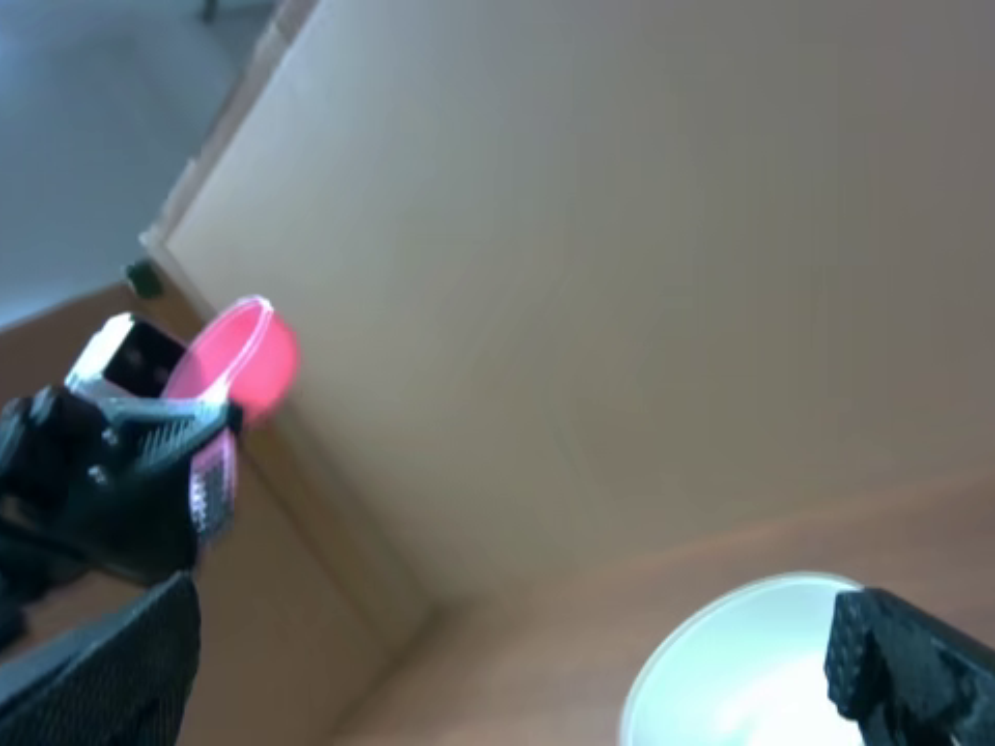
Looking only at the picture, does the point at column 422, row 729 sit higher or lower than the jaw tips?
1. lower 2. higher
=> 1.
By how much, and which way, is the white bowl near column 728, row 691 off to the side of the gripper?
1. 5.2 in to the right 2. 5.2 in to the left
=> 1.
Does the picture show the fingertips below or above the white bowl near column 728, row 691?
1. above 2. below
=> 1.
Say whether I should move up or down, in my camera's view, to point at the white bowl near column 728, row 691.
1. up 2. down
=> 2.
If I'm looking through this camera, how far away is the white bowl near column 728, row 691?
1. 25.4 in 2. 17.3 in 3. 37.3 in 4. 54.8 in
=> 2.
